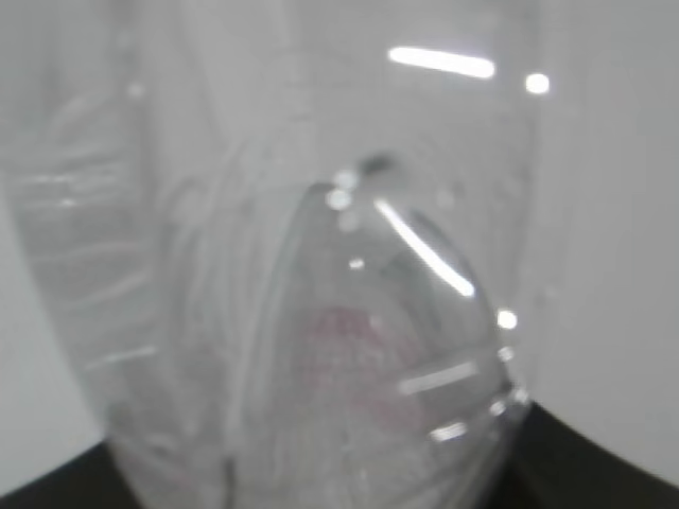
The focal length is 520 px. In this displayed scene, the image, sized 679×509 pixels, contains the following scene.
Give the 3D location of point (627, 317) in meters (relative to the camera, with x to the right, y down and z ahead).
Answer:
(0.178, 0.052, 0.328)

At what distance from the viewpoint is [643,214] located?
339 millimetres

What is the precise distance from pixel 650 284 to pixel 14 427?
41.9cm

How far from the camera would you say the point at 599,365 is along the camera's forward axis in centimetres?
32.4

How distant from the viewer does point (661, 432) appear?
310 millimetres

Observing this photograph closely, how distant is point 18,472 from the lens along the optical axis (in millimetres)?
344

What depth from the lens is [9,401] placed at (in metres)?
0.339

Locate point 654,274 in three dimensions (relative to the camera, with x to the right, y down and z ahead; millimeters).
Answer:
(196, 25, 330)

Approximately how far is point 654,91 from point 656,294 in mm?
137

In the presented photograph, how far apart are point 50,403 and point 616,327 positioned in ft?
1.286

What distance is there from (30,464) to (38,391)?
0.157 feet

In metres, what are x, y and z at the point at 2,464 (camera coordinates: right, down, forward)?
(-0.215, 0.146, 0.331)

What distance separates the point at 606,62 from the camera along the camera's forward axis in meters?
0.364

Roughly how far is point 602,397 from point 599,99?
0.199 metres

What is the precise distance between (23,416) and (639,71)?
1.564 ft

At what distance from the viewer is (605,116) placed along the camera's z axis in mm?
359

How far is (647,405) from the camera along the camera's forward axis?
315 mm

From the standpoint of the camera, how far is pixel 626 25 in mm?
365
